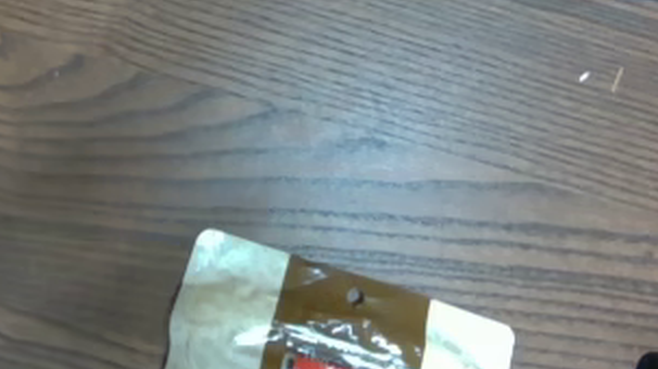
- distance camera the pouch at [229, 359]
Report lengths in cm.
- I'd estimate 32.4 centimeters.
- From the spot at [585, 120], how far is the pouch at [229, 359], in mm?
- 204 millimeters or so.
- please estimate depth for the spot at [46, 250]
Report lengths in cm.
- Depth: 31.1 centimeters.
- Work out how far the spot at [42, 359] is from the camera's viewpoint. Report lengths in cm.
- I'd estimate 31.1 centimeters.
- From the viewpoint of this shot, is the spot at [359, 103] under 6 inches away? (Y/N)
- N
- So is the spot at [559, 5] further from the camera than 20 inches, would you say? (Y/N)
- N
